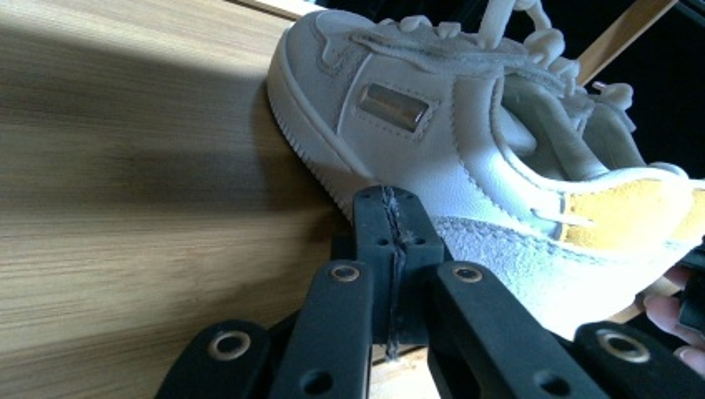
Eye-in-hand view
Q: Tell me how far into the scene the spot at (x=544, y=112) sits, measured from the camera. Answer in millimeters.
A: The spot at (x=544, y=112) appears at a camera distance of 123 millimetres.
Q: what is distance of the spot at (x=401, y=250) to the camera
Answer in millimeters.
A: The spot at (x=401, y=250) has a depth from the camera of 80 millimetres.
Q: Could you tell me how far apart the spot at (x=617, y=243) and the spot at (x=187, y=152) really are in millimeters?
A: The straight-line distance between the spot at (x=617, y=243) and the spot at (x=187, y=152) is 129 millimetres.
Q: How far off is the spot at (x=78, y=260) from whoever took this picture in millimeters?
A: As far as I can tell, the spot at (x=78, y=260) is 82 millimetres from the camera.
Q: Determine whether the spot at (x=167, y=356) or the spot at (x=187, y=152) is closer to the camera.
A: Of the spot at (x=187, y=152) and the spot at (x=167, y=356), the one nearer the lens is the spot at (x=167, y=356).
Q: Please compute the straight-line distance between the spot at (x=401, y=250) and the spot at (x=78, y=260). Answer in millimeters.
A: The 3D distance between the spot at (x=401, y=250) and the spot at (x=78, y=260) comes to 74 millimetres.
